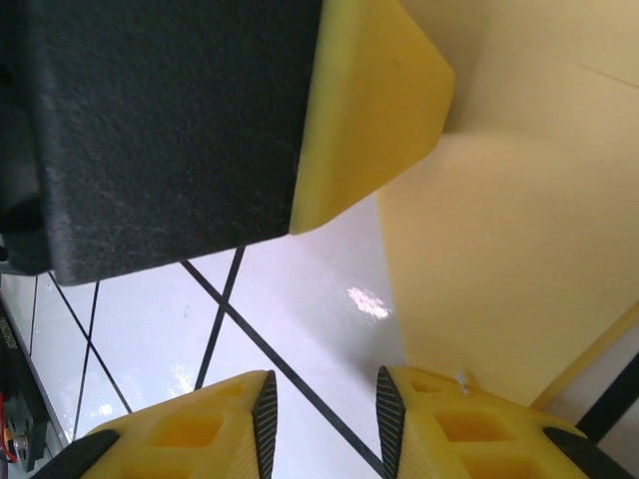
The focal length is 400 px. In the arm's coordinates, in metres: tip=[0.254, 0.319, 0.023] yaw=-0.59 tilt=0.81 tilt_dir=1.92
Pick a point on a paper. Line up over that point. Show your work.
Paper: pixel (519, 250)
Spot straight below the gripper: (360, 373)
Offset right in the image ≈ 0.039 m
Offset up in the image ≈ 0.033 m
Image right, in the arm's axes = (cos(yaw), sin(yaw)) = (cos(-0.59), sin(-0.59)) = (0.831, -0.556)
Image up, in the arm's axes = (-sin(yaw), cos(yaw)) = (0.556, 0.831)
Move = offset right * image right + offset up * image up = 0.039 * (0.831, -0.556) + 0.033 * (0.556, 0.831) = (0.051, 0.006) m
Goal = tip + move = (0.254, 0.319) + (0.051, 0.006) = (0.305, 0.325) m
Distance to move = sqrt(0.051^2 + 0.006^2) = 0.051 m
Lined up already (within 0.02 m)? 0.051 >= 0.02, so no
